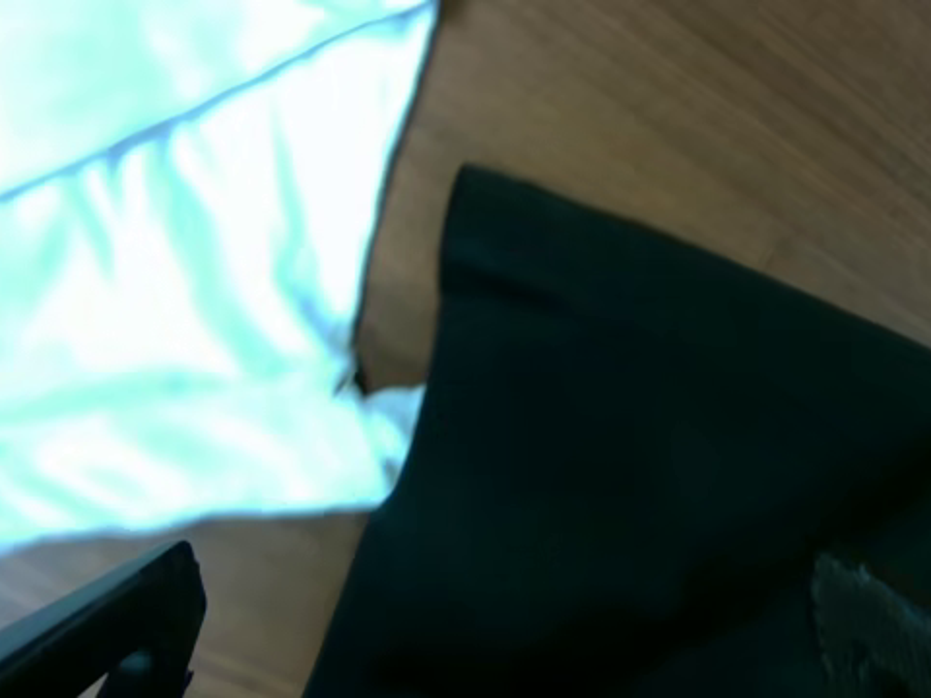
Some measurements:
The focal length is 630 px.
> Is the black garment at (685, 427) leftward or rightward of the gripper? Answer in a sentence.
From the hand's current position, the black garment at (685, 427) is to the right.
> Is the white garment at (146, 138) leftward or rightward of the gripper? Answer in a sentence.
From the hand's current position, the white garment at (146, 138) is to the left.
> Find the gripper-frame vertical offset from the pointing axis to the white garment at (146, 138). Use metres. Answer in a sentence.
From the hand camera's perspective, the white garment at (146, 138) is offset from the gripper centerline by 0.047 metres up.
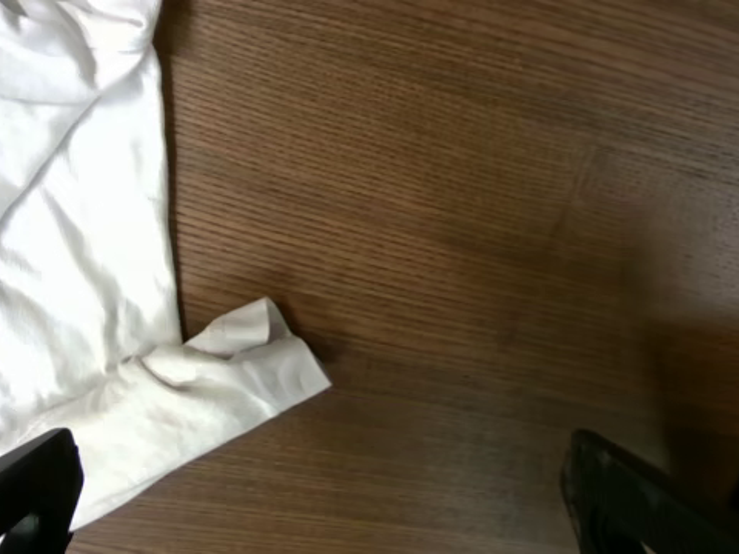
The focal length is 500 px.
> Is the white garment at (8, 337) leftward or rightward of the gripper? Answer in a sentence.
From the hand's current position, the white garment is to the left.
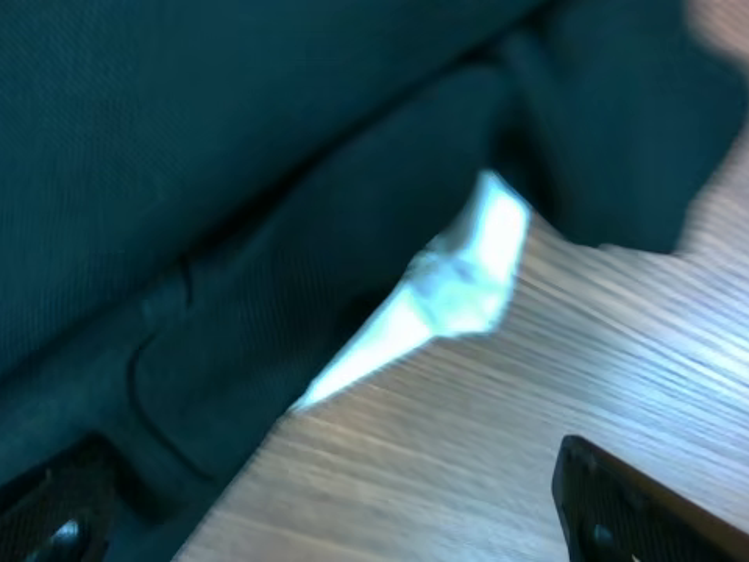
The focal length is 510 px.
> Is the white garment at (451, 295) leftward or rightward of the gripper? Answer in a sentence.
From the hand's current position, the white garment is to the right.
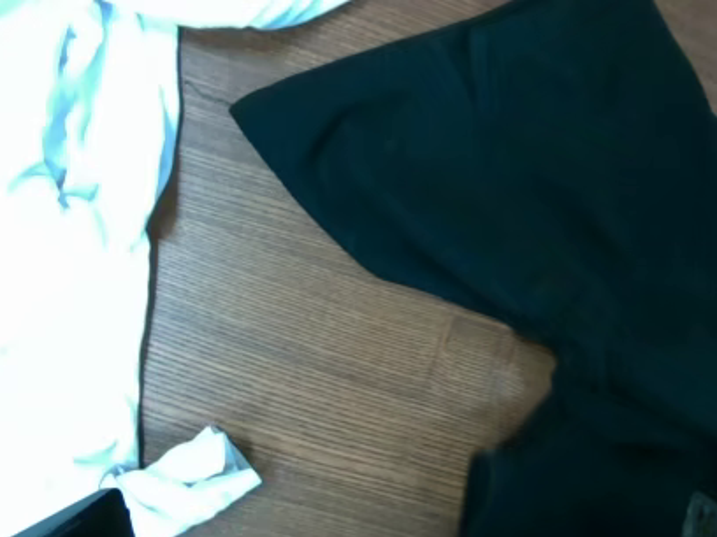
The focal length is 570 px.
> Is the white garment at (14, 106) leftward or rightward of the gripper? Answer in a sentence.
From the hand's current position, the white garment at (14, 106) is to the left.
